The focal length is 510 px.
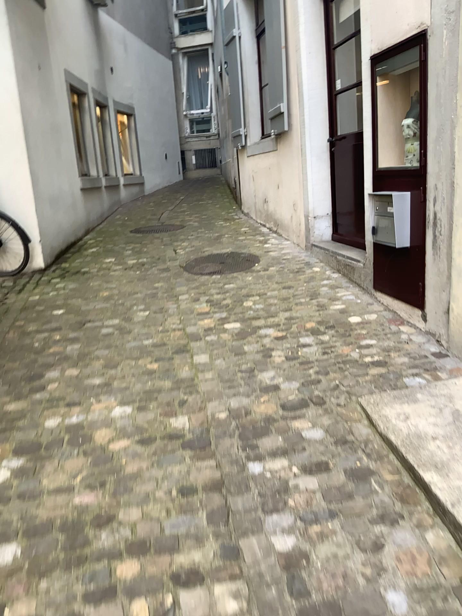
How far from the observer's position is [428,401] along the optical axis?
88.9 inches

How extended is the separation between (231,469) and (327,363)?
93 cm

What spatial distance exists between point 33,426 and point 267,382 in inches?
45.2

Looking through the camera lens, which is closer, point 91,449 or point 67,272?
point 91,449

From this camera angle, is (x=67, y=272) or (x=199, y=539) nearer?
(x=199, y=539)

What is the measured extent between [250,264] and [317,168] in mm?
1048

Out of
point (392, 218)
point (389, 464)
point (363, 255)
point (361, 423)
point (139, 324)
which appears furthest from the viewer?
point (363, 255)

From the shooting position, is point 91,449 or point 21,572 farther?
point 91,449

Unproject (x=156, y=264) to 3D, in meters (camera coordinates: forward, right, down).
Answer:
(4.90, -0.70, -0.35)

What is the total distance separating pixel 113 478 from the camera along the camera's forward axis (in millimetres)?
2021

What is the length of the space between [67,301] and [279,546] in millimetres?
2983

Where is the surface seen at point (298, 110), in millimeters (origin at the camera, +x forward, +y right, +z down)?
(4711, 628, -1749)

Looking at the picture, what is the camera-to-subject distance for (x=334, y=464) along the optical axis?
1988 mm

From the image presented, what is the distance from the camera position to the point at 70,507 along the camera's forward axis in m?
1.89

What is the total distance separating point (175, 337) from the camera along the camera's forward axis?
10.7 ft

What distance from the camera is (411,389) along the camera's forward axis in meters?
2.38

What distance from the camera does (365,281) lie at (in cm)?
362

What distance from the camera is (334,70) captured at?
4523 millimetres

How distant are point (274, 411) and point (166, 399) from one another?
0.55 meters

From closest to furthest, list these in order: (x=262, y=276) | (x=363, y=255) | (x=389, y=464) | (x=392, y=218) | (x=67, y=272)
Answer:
1. (x=389, y=464)
2. (x=392, y=218)
3. (x=363, y=255)
4. (x=262, y=276)
5. (x=67, y=272)

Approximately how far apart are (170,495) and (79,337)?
174 cm

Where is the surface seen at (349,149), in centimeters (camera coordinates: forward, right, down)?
(442, 102, -131)

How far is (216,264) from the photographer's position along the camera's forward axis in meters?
4.70
